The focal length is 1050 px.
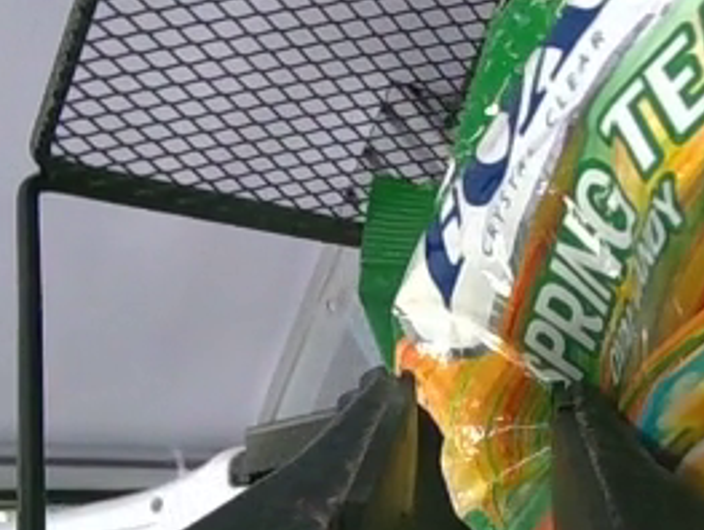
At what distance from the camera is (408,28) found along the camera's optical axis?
57.5 cm

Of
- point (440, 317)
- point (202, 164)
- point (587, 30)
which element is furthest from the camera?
point (202, 164)

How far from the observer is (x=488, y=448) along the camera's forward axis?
5.69 inches

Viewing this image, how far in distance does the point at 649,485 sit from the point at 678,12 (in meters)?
0.05

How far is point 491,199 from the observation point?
0.443 ft

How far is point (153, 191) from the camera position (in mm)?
199

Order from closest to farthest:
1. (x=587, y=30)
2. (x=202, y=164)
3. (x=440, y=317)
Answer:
1. (x=587, y=30)
2. (x=440, y=317)
3. (x=202, y=164)

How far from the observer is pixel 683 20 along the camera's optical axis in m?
0.10

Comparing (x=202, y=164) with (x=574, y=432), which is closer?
(x=574, y=432)

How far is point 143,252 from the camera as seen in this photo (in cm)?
63.2

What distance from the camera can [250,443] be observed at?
32.6 centimetres

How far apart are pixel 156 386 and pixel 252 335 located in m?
0.07

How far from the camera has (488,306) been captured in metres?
0.14

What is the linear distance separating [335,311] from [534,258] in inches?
20.48

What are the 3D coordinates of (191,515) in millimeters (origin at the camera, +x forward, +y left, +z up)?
(344, 51, -80)

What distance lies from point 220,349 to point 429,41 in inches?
9.76

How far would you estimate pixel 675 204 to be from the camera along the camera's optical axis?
0.10m

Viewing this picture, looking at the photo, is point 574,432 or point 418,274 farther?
point 418,274

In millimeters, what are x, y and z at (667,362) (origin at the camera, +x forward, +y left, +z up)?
(104, -32, -10)

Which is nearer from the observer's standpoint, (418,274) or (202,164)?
(418,274)

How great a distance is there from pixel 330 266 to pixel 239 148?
99mm

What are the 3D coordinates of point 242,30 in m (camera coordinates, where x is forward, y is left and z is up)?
(0.553, 0.055, 0.120)

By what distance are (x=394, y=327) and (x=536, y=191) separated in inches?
2.04
